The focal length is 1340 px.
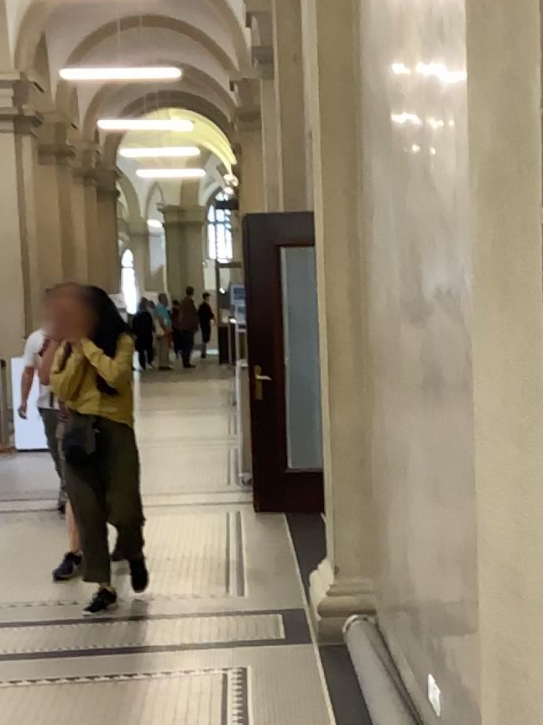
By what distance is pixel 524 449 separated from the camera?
6.49ft

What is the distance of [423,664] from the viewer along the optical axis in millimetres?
4278

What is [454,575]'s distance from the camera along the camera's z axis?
359cm

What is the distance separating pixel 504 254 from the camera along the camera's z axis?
2.06 m

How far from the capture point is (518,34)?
6.34ft
